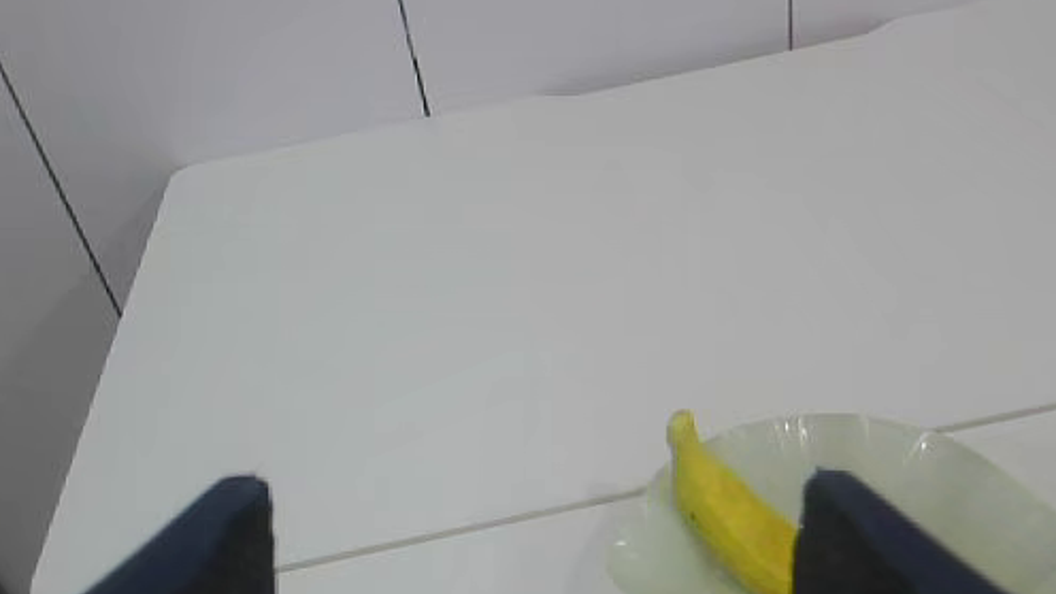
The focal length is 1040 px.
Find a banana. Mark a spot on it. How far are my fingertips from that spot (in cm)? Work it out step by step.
Where the fingertips would meet: pixel (532, 547), depth: about 12.0 cm
Banana: pixel (739, 529), depth: about 54.8 cm
Ahead = object depth - fingertip depth = 54.8 - 12.0 = 42.8 cm
Right of the fingertips: about 11.6 cm
Down from the fingertips: about 10.3 cm
Straight-line distance = sqrt(ahead^2 + right^2 + down^2) = sqrt(42.8^2 + 11.6^2 + 10.3^2) = 45.5 cm
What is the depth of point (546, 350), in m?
0.78
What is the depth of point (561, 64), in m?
1.13
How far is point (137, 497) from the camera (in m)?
0.72
